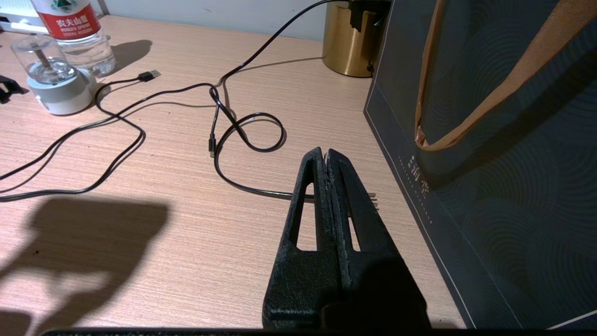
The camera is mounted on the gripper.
distance from camera to the dark bag at pixel 503,153? Write unknown for anything that's not in the picture.
~21.2 cm.
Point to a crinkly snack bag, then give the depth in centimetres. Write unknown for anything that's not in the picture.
unknown
